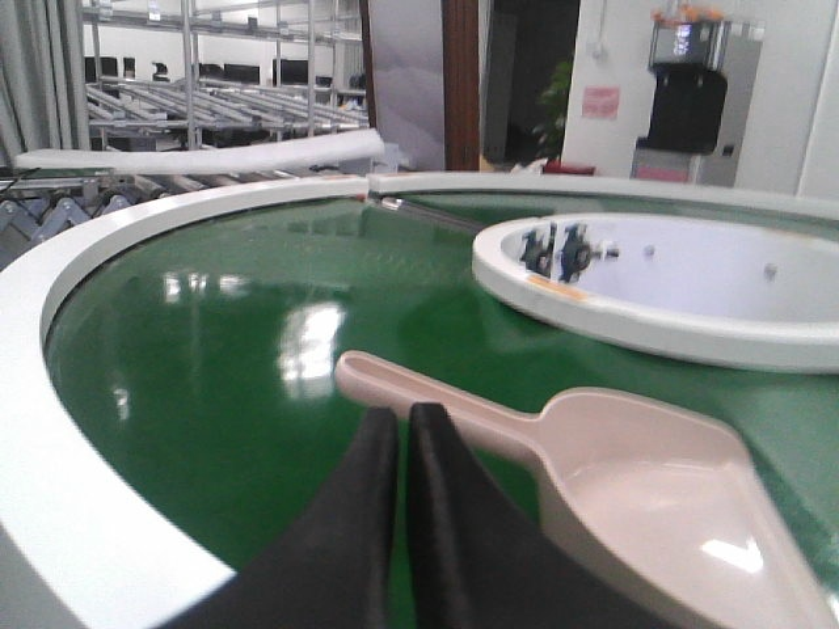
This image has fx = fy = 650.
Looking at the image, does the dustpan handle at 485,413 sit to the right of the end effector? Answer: yes
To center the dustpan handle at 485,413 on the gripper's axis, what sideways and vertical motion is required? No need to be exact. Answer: right: 5 cm and down: 14 cm
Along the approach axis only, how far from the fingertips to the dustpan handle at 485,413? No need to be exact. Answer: 22 cm
